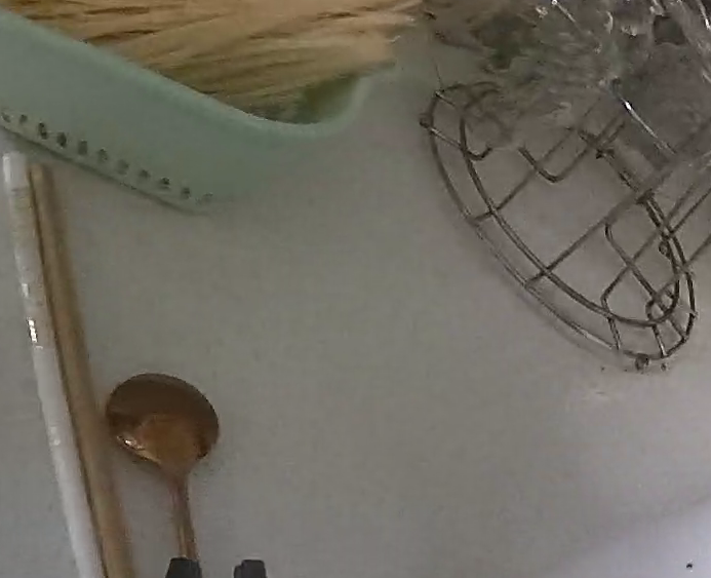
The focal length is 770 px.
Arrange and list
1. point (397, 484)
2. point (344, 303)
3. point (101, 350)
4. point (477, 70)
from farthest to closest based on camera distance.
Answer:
point (477, 70) → point (344, 303) → point (397, 484) → point (101, 350)

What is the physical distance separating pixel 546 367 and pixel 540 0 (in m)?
0.15

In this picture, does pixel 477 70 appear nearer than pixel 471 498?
No

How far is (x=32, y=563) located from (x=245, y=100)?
0.484 ft

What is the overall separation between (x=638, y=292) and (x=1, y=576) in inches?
12.36

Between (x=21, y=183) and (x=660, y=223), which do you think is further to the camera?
(x=660, y=223)

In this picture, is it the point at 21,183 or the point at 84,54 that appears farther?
the point at 21,183

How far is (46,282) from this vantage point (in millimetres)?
207

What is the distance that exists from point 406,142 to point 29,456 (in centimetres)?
22.0

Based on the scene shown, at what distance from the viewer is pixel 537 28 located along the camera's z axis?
0.960 feet

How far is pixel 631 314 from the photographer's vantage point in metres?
0.35

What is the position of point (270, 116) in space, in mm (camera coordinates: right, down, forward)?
(-26, -55, 240)

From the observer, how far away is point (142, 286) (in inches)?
8.92

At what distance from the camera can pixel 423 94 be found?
37.0cm

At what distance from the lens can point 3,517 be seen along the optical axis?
16.6 cm

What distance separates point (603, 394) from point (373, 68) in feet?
0.54

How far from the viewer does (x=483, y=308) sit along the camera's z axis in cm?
29.9

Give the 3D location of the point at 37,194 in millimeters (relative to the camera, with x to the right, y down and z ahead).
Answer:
(-96, -31, 222)

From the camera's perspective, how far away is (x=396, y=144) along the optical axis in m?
0.34

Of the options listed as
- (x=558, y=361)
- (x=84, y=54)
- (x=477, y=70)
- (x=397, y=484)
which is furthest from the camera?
(x=477, y=70)

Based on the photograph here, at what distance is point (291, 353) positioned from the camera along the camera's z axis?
240 millimetres

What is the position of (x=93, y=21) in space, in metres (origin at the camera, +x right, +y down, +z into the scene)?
(-0.075, -0.083, 0.212)

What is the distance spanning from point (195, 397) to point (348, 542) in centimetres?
6.0
